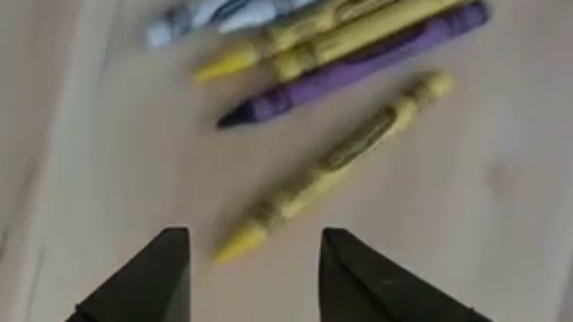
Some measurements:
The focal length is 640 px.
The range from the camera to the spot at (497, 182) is 9 inches.
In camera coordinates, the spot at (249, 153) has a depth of 8 inches.
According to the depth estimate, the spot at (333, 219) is 8 inches from the camera.
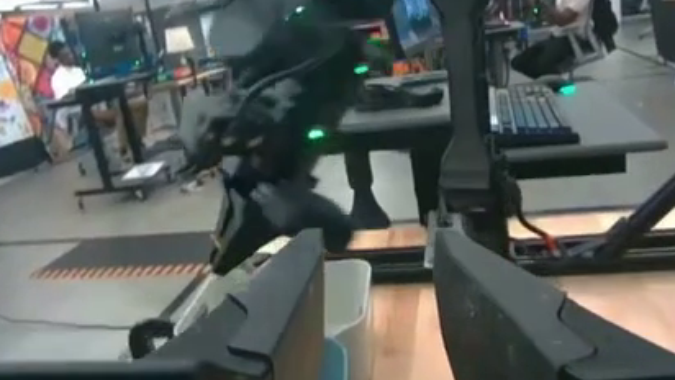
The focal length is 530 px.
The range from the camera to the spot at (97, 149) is 163 inches.
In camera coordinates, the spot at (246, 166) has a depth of 15 inches.
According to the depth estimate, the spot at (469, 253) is 4 inches from the camera.
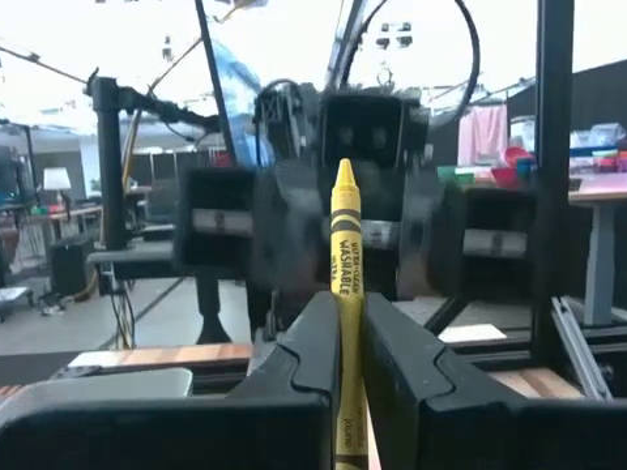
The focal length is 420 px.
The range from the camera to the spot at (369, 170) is 9 inches.
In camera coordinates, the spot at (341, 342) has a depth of 3 inches.
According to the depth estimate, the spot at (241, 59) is 44 inches from the camera.
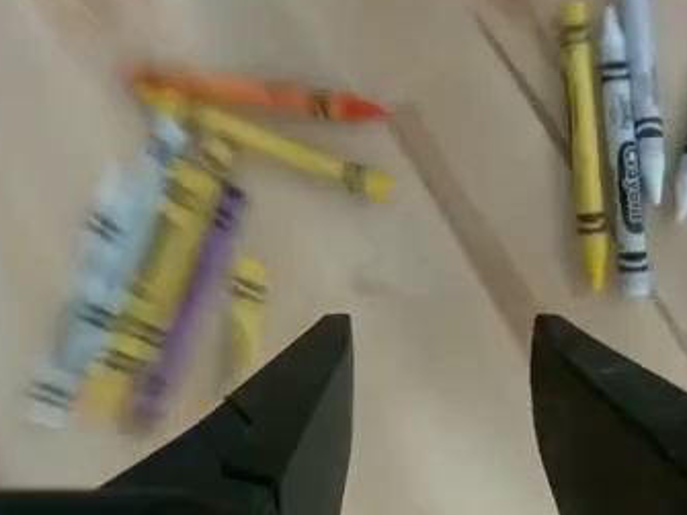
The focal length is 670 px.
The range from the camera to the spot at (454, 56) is 9 inches.
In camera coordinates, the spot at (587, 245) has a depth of 8 inches.
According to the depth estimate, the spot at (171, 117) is 9 inches from the camera.
